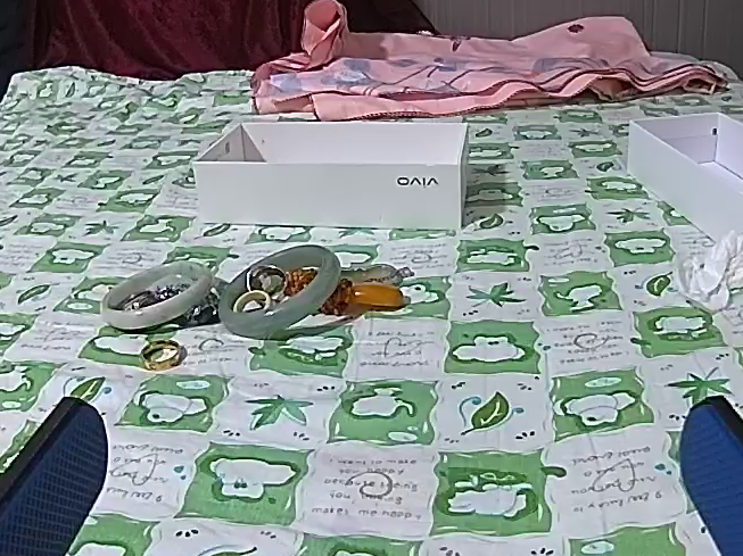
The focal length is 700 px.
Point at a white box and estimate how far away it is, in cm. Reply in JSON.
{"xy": [269, 172], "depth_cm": 45.7}
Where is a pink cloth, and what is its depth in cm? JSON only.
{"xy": [464, 84], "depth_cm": 73.5}
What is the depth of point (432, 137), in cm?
52.8
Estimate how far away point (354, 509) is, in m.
0.240
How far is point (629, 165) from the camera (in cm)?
53.2
